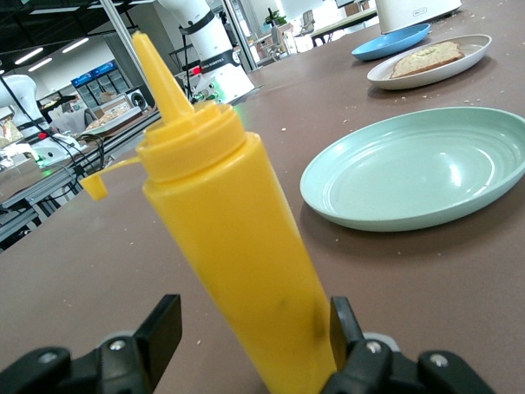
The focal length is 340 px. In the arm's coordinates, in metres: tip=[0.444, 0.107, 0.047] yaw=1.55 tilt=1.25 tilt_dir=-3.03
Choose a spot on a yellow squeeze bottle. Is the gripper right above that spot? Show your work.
Yellow squeeze bottle: at (213, 189)
Going straight down, the gripper lands at: (297, 375)
Offset right in the image ≈ 0.025 m (measured parallel to the ground, though from here the point appears left of the landing spot)
Offset up in the image ≈ -0.038 m (measured parallel to the ground, though from here the point appears above the landing spot)
Image right, in the arm's axes = (cos(yaw), sin(yaw)) = (cos(1.55), sin(1.55)) = (0.021, 1.000)
Image up, in the arm's axes = (-sin(yaw), cos(yaw)) = (-1.000, 0.021)
Move = offset right × image right + offset up × image up = 0.025 × (0.021, 1.000) + (-0.038) × (-1.000, 0.021) = (0.039, 0.024) m
Target = tip + move = (0.444, 0.107) + (0.039, 0.024) = (0.483, 0.131) m
Length of the move = √(0.039² + 0.024²) = 0.046 m
Lined up (within 0.02 m)? 0.046 ≥ 0.02, so no
